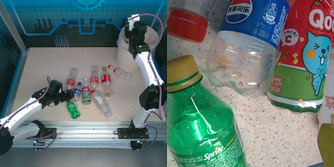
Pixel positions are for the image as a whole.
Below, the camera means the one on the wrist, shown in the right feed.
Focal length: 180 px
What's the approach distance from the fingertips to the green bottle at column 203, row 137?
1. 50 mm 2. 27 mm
2.
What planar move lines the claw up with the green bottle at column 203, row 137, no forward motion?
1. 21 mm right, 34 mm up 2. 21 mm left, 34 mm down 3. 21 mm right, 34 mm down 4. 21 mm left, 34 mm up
2.
